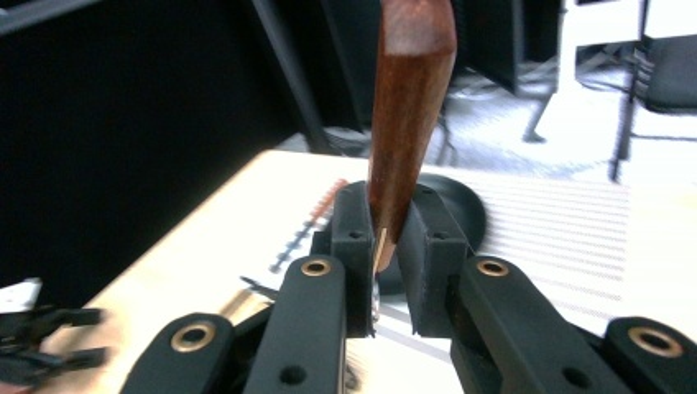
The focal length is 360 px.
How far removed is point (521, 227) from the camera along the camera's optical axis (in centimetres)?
41.8

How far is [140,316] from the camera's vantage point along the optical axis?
506 mm

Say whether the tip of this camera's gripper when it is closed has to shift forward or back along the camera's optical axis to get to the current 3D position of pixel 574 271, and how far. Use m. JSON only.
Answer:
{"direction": "forward", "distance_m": 0.243}

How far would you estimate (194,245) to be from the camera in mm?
600

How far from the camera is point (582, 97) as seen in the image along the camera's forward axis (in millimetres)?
1537

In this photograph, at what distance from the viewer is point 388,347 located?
35.7cm

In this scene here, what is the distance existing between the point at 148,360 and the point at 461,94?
2.04 m

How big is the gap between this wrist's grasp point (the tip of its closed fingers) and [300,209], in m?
0.48

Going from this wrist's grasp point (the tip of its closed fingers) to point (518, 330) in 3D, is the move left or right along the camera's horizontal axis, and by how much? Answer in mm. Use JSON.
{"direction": "right", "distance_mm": 17}

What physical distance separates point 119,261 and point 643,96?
143.9cm

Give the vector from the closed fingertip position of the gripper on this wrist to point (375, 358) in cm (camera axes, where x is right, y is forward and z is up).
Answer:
(1.8, 23.9, -15.3)

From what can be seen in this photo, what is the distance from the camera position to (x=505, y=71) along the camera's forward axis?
1489 millimetres

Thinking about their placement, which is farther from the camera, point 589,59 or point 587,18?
point 589,59

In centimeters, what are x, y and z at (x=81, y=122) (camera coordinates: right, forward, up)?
(-65.4, 87.0, 18.3)

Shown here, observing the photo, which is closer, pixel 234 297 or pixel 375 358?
pixel 375 358

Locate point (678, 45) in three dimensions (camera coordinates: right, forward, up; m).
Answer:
(0.841, 0.908, 0.387)

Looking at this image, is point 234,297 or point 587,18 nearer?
point 234,297

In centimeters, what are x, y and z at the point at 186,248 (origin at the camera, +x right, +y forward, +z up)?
(-27.3, 60.2, -8.8)

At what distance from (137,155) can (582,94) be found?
1.75 metres

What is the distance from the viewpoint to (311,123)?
1486 millimetres

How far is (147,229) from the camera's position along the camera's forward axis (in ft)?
3.38

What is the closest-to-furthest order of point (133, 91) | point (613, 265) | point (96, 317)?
point (613, 265), point (96, 317), point (133, 91)

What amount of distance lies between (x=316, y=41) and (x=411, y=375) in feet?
3.97

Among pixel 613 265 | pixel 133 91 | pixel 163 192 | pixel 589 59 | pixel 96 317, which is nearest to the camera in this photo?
pixel 613 265

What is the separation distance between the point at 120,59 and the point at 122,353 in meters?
0.78

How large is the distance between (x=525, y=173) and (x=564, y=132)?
0.958 feet

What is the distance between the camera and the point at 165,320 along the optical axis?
483 mm
